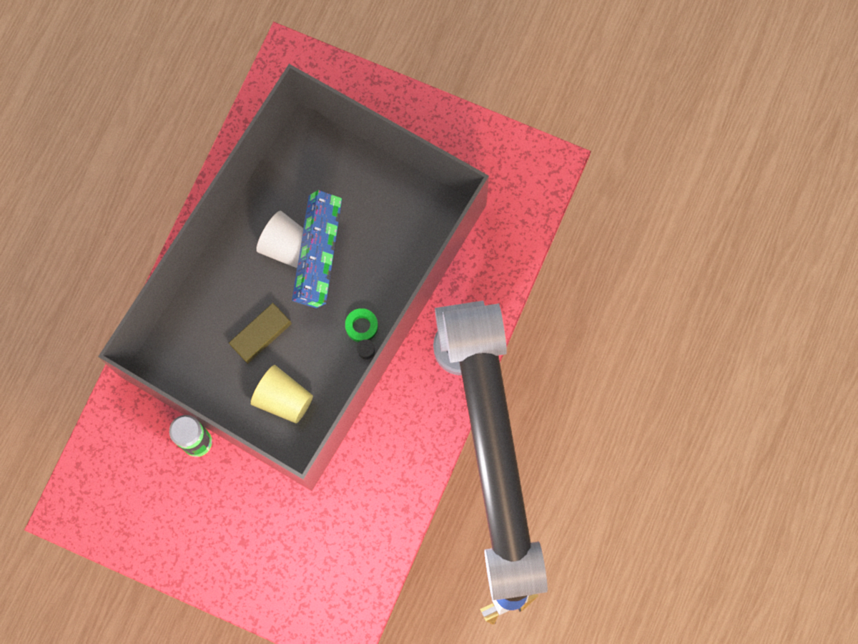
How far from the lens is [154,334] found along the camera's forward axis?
2.740m

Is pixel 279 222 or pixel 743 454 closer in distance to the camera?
pixel 279 222

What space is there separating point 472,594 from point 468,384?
1158 millimetres

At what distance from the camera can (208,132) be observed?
3.482 meters

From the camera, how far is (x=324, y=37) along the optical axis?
11.581 feet

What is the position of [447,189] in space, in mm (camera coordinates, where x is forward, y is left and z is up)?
(2794, -34, 238)

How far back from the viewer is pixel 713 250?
11.189 ft

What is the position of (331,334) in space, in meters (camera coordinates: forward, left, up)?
(2.737, 0.173, -0.022)

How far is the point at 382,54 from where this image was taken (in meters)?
3.519

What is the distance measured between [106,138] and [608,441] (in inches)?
51.35

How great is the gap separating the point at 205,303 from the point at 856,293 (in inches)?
58.16

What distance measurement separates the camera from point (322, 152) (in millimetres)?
2813

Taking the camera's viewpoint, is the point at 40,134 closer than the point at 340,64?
No

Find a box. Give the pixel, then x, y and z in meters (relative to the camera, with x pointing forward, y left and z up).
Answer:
[317,249], at (2.659, 0.192, 0.125)

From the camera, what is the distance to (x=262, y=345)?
270.9 centimetres

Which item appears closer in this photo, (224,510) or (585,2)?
(224,510)

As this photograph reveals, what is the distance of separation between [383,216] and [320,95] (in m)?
0.244

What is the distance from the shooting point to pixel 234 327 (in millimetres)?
2742
